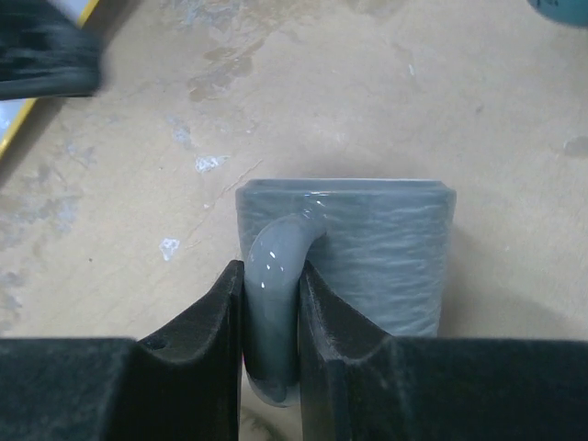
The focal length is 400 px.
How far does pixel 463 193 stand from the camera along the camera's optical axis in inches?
9.81

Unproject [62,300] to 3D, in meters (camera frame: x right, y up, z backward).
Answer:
(-0.184, -0.064, -0.307)

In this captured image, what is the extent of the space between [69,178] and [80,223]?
4.5 cm

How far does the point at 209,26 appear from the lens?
0.337 metres

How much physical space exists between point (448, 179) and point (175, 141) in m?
0.205

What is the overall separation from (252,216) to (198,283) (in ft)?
0.446

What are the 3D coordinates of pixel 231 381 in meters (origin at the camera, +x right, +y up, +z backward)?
(-0.016, -0.043, -0.104)

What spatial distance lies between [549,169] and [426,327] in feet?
0.466

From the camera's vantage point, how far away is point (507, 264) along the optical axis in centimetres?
23.3

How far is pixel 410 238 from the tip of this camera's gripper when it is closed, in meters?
0.054

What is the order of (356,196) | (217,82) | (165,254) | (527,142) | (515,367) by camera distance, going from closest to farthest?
(515,367)
(356,196)
(527,142)
(165,254)
(217,82)

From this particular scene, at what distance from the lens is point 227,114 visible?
0.309 metres

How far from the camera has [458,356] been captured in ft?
0.112

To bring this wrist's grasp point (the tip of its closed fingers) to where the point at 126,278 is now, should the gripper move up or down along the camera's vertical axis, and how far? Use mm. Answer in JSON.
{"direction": "down", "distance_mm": 27}

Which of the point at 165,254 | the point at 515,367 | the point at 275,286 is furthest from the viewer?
the point at 165,254

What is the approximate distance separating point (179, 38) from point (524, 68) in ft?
0.872

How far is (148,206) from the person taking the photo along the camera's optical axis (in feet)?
1.008

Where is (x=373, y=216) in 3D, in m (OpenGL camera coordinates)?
(0.029, 0.002, -0.147)

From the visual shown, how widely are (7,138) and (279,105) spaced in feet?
0.807

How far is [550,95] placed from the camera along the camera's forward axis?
251mm

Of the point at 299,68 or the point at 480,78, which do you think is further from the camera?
the point at 299,68

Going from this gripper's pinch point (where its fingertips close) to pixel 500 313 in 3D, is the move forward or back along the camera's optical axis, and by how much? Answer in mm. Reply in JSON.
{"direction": "forward", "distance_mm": 78}

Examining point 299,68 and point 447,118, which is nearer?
point 447,118

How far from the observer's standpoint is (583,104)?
245mm

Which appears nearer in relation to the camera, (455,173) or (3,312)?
(455,173)

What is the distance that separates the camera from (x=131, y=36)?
1.176 ft

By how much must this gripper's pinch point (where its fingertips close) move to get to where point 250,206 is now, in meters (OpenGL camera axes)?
(-0.009, 0.023, -0.013)
